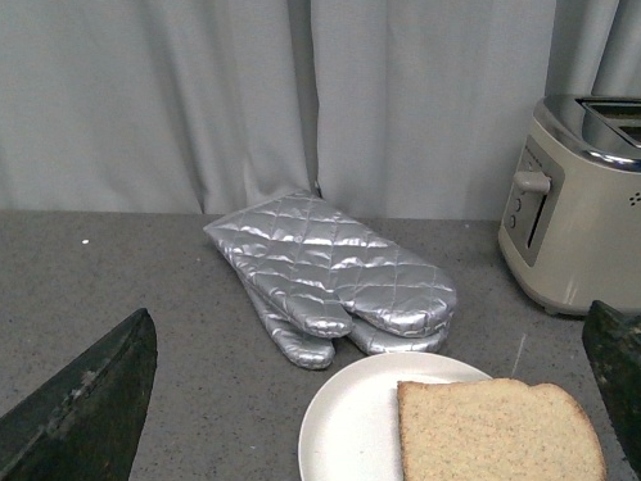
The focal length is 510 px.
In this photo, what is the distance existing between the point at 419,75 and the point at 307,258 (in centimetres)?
24.1

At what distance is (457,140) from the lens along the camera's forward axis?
2.003 ft

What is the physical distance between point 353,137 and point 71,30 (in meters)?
0.332

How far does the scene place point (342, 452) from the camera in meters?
0.392

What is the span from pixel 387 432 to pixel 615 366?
34.6cm

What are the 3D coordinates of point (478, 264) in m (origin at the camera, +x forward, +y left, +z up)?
(0.598, -0.183, -0.028)

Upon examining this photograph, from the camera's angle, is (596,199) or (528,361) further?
(528,361)

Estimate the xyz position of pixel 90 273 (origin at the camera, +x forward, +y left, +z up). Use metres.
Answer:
(0.562, 0.254, -0.037)

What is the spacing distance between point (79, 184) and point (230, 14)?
0.300m

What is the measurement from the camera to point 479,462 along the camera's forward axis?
1.210 ft

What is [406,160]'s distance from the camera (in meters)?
0.632

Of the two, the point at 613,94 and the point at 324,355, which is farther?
the point at 613,94

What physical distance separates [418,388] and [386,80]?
33.2cm

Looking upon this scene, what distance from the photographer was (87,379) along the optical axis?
0.076 metres

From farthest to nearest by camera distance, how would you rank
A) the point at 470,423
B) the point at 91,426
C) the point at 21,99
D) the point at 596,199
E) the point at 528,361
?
the point at 21,99, the point at 528,361, the point at 596,199, the point at 470,423, the point at 91,426

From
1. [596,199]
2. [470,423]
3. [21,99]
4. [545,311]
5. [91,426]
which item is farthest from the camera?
[21,99]

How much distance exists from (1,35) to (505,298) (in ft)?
2.017

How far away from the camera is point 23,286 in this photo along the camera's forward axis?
539 millimetres

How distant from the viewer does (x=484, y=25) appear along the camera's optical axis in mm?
531

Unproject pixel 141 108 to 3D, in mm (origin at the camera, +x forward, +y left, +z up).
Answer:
(592, 209, 155)

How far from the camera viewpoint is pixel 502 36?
53.4cm

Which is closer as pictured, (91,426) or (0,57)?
(91,426)

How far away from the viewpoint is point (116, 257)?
23.19 inches
